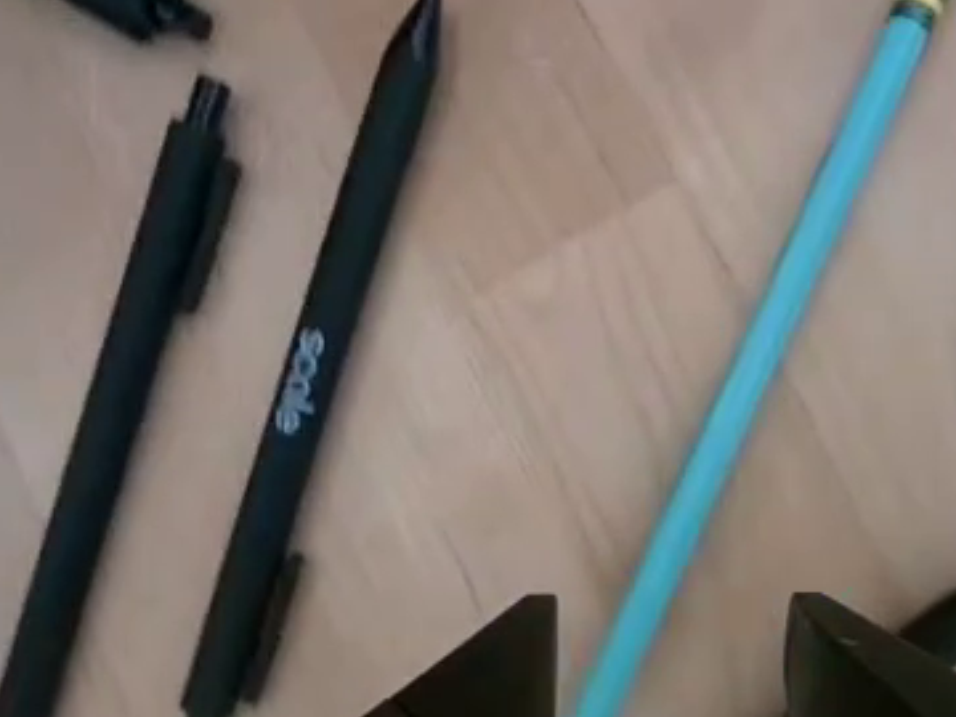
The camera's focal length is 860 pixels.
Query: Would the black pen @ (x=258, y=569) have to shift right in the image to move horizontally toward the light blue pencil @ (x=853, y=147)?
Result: yes
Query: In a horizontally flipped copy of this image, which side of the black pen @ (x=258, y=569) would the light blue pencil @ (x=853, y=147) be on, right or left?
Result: left
